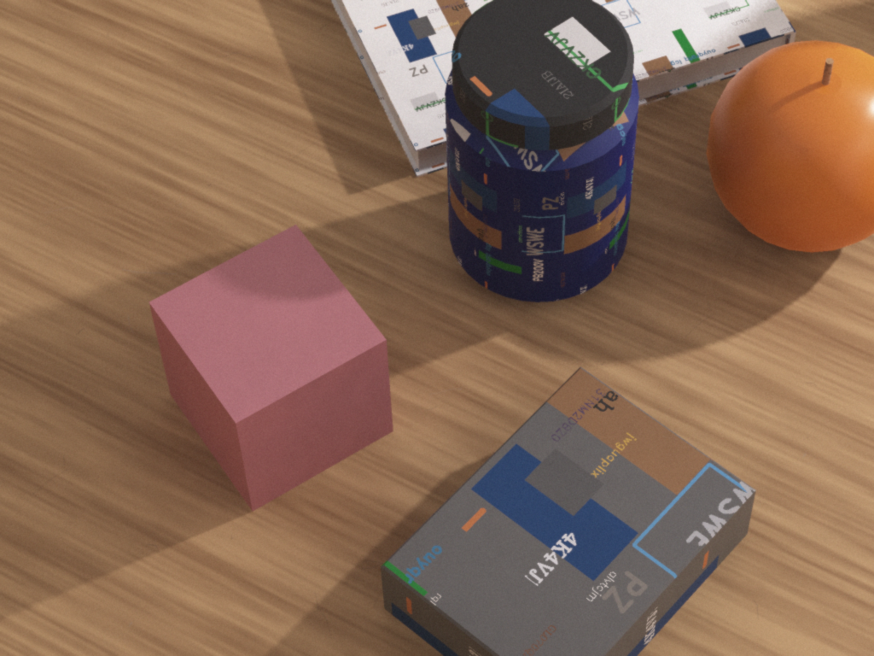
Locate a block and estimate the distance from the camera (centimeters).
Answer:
(274, 366), 64.3 centimeters

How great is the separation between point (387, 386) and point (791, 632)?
0.470ft

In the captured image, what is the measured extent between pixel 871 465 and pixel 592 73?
15.3 centimetres

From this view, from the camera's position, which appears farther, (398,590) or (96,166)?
(96,166)

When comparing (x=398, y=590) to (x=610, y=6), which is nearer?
(x=398, y=590)

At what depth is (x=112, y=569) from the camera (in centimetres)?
66.5

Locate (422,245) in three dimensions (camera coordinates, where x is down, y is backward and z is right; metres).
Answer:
(-0.028, -0.732, -0.005)

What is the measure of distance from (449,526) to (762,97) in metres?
0.173

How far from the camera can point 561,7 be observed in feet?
2.178

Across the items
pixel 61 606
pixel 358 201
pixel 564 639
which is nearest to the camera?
pixel 564 639

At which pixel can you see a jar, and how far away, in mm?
[540, 146], 648 mm

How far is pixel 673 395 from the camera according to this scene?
0.696 metres

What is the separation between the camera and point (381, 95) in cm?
76.9

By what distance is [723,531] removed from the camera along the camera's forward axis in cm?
64.1

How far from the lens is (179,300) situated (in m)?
0.658

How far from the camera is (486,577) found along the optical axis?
0.628 metres

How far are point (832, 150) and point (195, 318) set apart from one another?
0.205 meters

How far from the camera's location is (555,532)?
63.6 cm

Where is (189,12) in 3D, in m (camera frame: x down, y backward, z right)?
(-0.116, -0.794, -0.091)
